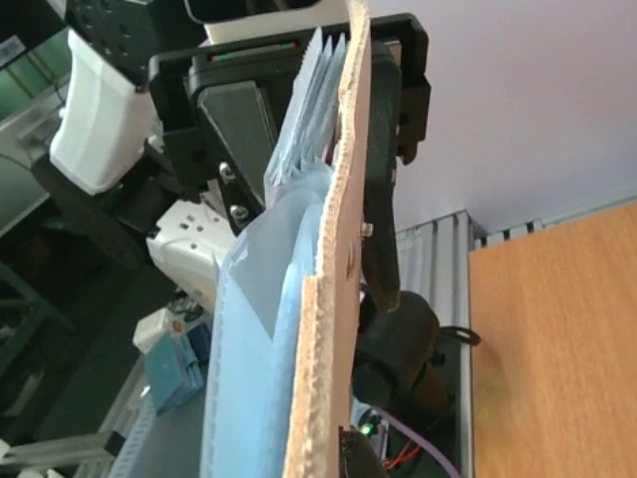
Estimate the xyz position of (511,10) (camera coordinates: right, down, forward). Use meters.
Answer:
(0.204, -0.242, 0.577)

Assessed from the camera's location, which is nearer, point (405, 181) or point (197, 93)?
point (197, 93)

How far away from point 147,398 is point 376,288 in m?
0.729

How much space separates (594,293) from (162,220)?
41.9cm

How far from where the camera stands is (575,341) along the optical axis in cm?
49.2

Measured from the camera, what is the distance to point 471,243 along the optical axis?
0.704m

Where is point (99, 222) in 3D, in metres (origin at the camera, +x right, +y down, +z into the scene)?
(-0.191, -0.015, 0.464)

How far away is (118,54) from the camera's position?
0.299 m

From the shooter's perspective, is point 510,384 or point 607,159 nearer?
point 510,384

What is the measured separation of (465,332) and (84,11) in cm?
44.3

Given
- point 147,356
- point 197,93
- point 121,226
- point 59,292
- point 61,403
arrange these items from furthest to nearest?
point 59,292, point 61,403, point 147,356, point 121,226, point 197,93

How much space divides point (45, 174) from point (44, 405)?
2902mm

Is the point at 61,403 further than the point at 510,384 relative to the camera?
Yes

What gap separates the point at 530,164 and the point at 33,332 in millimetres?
3476

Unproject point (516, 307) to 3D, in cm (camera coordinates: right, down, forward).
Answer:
(21.0, 7.3, 56.3)

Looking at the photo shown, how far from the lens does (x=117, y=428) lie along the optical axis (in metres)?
0.780

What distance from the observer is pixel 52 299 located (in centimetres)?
359.1

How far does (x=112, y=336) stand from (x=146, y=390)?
2.431m

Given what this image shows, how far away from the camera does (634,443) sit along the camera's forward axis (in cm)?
39.6

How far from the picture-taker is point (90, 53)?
323 mm

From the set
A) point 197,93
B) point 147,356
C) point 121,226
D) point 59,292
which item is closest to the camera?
point 197,93

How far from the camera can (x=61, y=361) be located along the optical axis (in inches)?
124.36

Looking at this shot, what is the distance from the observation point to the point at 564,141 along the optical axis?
0.654m
